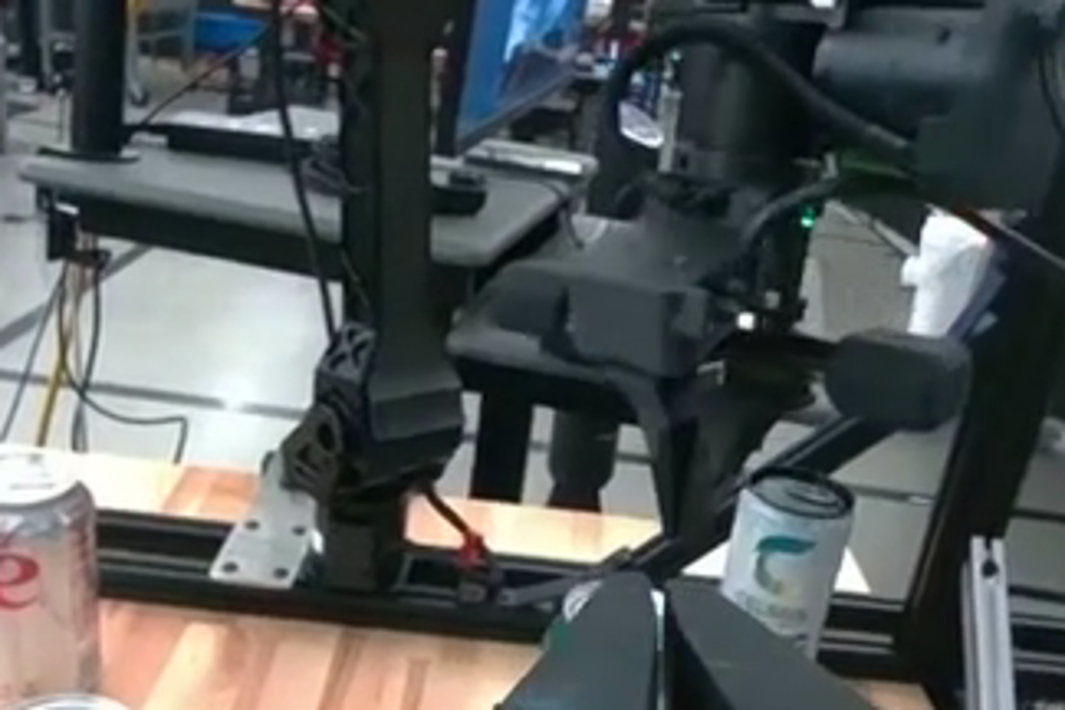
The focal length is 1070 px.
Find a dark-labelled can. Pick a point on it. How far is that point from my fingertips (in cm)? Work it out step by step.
Where the fingertips would meet: at (660, 623), depth ≈ 11.0 cm
Dark-labelled can: at (790, 540), depth ≈ 52.4 cm
Forward = object depth - fingertip depth = 52.4 - 11.0 = 41.4 cm
Right of the fingertips ≈ 10.2 cm
Down from the fingertips ≈ 3.2 cm
Straight-line distance = √(forward² + right² + down²) = √(41.4² + 10.2² + 3.2²) = 42.8 cm
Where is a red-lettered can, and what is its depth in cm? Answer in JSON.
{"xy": [21, 563], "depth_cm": 49.5}
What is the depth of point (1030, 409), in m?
0.598
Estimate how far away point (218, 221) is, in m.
0.982
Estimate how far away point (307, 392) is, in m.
2.842
